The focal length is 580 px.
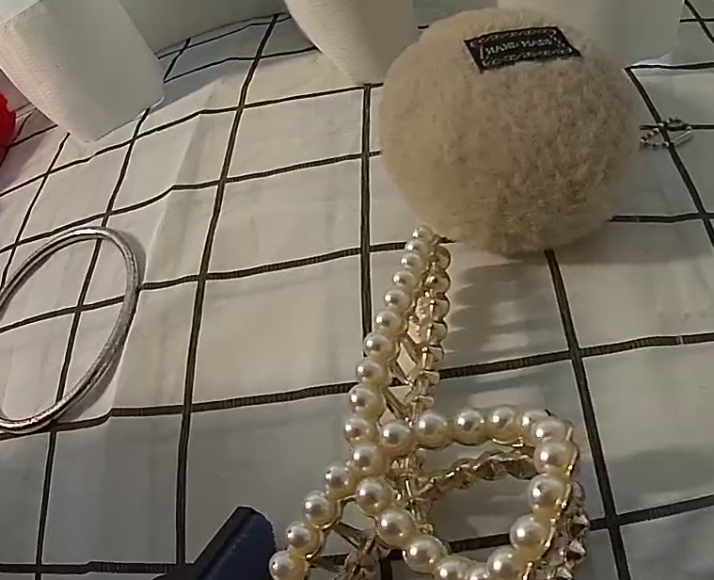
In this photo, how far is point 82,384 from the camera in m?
0.150

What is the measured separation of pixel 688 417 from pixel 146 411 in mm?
132

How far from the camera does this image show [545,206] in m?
0.124

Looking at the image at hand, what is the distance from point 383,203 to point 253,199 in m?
0.043

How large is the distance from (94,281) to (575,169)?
0.484 feet

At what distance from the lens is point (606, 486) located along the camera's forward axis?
10.7cm

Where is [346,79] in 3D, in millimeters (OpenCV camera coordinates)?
(-7, -79, 210)

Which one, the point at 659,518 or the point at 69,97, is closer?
the point at 659,518

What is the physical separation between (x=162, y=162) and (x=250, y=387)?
0.105 meters

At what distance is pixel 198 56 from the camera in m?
0.250

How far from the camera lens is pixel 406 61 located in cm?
14.9

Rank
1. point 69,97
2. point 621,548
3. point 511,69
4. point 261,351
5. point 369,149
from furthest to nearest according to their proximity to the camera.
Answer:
point 69,97, point 369,149, point 261,351, point 511,69, point 621,548

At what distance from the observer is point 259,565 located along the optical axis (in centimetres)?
9.7

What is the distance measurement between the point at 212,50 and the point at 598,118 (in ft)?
0.637

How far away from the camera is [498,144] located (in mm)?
122

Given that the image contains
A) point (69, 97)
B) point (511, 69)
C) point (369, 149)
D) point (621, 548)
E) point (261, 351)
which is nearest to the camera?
point (621, 548)

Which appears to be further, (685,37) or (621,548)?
(685,37)

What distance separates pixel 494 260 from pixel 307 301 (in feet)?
0.162

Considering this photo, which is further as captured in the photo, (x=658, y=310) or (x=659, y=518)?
(x=658, y=310)

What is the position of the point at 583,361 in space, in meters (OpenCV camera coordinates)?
(0.051, 0.016, 0.124)

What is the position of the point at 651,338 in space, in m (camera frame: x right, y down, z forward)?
(0.069, 0.010, 0.123)

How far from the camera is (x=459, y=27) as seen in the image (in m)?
0.142

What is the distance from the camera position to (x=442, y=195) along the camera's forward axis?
13.4cm
